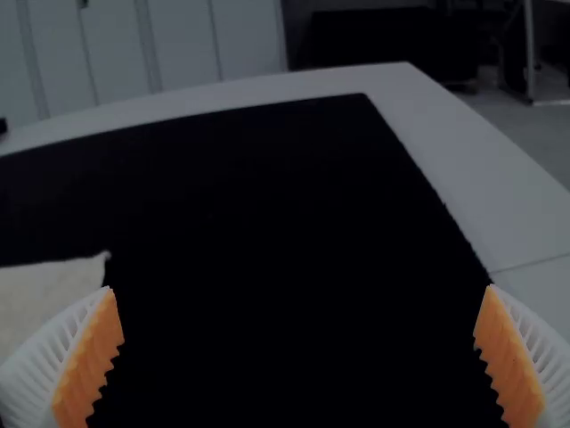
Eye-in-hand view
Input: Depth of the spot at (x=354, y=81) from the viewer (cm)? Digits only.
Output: 101.4
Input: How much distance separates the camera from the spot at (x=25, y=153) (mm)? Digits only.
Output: 820
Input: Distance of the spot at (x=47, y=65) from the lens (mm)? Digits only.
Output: 3274
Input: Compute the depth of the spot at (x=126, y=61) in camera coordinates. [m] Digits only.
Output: 3.355
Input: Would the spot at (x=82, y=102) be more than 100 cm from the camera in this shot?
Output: Yes
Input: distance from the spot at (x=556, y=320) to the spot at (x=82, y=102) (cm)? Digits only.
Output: 381.0
